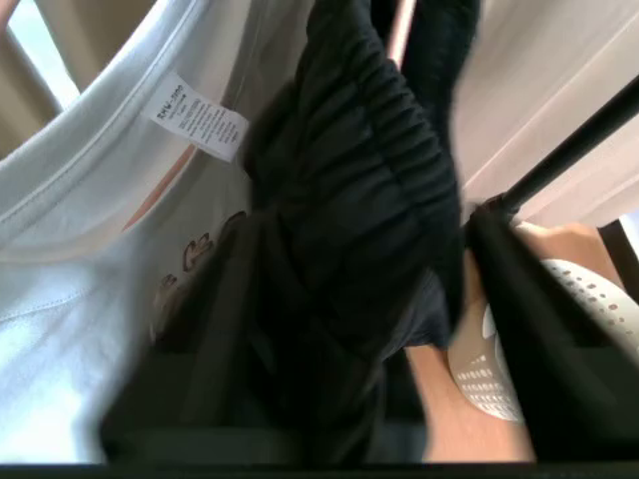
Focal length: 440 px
**Question:** Camera distance of the surface at (511, 91)? Give it in cm.
**Answer:** 60.7 centimetres

**Question:** I need to know which of the surface at (563, 123) and the surface at (101, 108) is farther from the camera.
**Answer:** The surface at (563, 123)

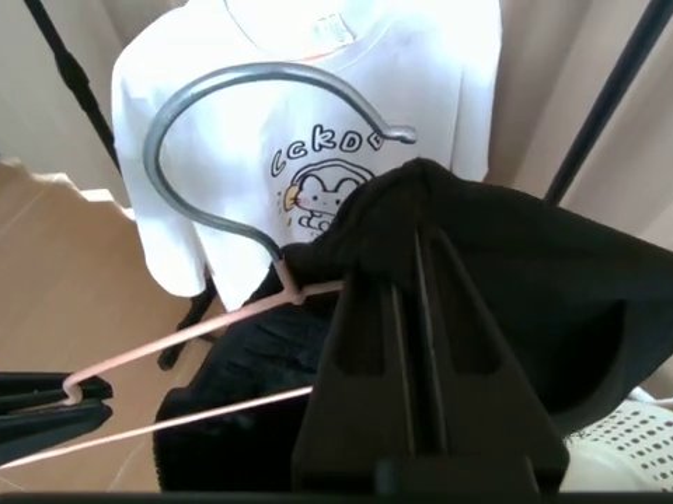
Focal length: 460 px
**Question:** Camera distance of the surface at (182, 56)? Give it in cm.
**Answer:** 42.7 centimetres

**Question:** I need to know which of the surface at (300, 119) and the surface at (112, 235) is farther from the camera.
**Answer:** The surface at (112, 235)

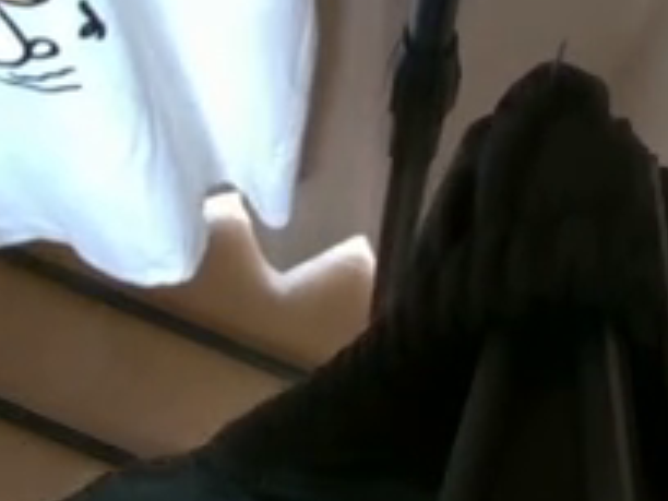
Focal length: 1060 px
**Question:** Camera distance of the surface at (57, 401)? Give it in cm.
**Answer:** 124.1 centimetres

**Question:** I need to know which of the surface at (37, 427) and the surface at (11, 119) is farther from the camera.
**Answer:** The surface at (37, 427)

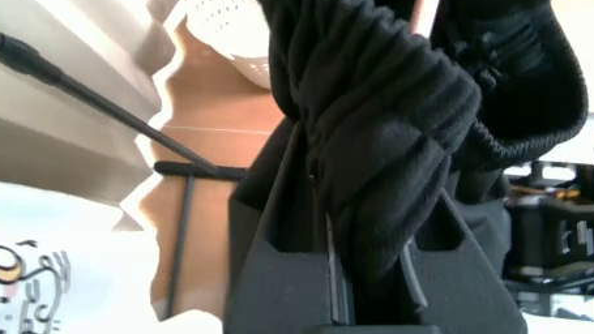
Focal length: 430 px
**Question:** Camera distance of the surface at (141, 157)? Give it in cm.
**Answer:** 124.9 centimetres

**Question:** I need to know which of the surface at (34, 226) and the surface at (218, 65) is farther from the camera.
**Answer:** The surface at (218, 65)

